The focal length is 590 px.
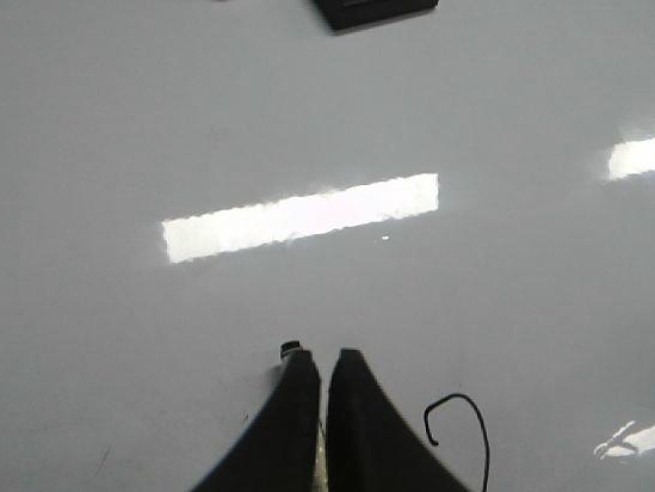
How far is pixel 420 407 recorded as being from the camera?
399mm

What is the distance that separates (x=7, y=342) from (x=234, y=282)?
0.461 feet

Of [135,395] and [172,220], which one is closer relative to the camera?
[135,395]

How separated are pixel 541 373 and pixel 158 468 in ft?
0.880

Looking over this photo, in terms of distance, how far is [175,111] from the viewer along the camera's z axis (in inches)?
18.12

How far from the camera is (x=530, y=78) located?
1.877 feet

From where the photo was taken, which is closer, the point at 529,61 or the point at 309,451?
the point at 309,451

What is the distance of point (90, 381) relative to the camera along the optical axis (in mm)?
359

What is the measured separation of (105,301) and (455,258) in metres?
0.255

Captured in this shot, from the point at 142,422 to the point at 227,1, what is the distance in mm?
365

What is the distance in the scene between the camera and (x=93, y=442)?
34.5 cm

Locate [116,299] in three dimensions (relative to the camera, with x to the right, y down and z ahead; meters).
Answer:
(-0.137, 0.034, 0.385)

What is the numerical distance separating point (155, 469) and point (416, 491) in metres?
0.312

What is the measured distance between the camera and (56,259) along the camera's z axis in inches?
15.25

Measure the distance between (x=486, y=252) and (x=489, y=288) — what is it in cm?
3.1

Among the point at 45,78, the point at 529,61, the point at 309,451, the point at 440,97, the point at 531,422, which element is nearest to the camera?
the point at 309,451

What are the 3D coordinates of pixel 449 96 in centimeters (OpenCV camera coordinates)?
(11.2, -13.7, 53.6)

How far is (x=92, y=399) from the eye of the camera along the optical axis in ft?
1.165

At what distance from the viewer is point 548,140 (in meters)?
0.540

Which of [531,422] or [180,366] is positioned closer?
[180,366]

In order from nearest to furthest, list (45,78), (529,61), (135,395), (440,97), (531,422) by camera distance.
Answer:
(135,395) < (531,422) < (45,78) < (440,97) < (529,61)

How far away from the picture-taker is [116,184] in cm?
42.1

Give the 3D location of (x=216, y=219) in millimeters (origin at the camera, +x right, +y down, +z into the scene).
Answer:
(-81, -20, 427)
